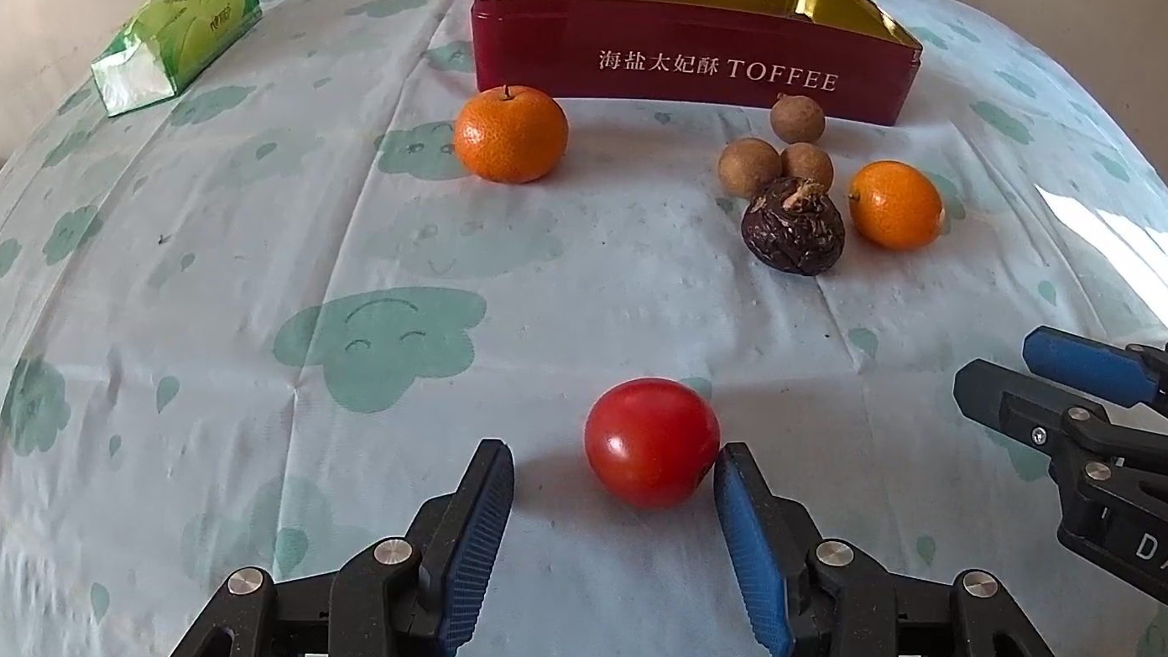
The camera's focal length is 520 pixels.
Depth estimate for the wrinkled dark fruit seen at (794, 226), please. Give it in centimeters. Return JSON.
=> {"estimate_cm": 16.0}
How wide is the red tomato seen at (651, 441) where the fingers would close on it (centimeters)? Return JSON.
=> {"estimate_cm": 3.0}
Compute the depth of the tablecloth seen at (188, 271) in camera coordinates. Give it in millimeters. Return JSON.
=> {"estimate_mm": 155}
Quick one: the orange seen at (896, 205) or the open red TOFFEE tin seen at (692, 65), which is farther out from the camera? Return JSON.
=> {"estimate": "open red TOFFEE tin"}
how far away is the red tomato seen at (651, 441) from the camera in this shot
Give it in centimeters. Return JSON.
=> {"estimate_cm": 10.8}
